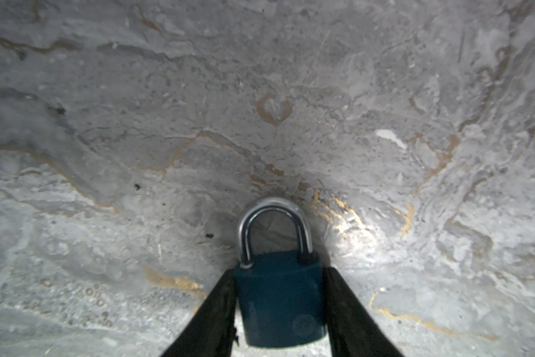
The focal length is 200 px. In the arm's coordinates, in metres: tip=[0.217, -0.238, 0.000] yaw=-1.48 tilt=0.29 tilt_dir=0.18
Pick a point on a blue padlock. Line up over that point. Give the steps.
Blue padlock: at (279, 297)
Spot straight below the gripper: (278, 282)
Gap right in the image ≈ 0.001 m
Gap up in the image ≈ 0.004 m
Image right, in the arm's axes = (cos(yaw), sin(yaw)) = (cos(-1.48), sin(-1.48)) = (0.091, -0.996)
Image up, in the arm's axes = (-sin(yaw), cos(yaw)) = (0.996, 0.091)
Move = gap right × image right + gap up × image up = 0.001 × (0.091, -0.996) + 0.004 × (0.996, 0.091) = (0.004, -0.001) m
Goal = tip + move = (0.217, -0.238) + (0.004, -0.001) = (0.221, -0.239) m
Length of the move = √(0.004² + (-0.001)²) = 0.004 m
Lined up to begin with (within 0.02 m)? 0.004 < 0.02, so yes
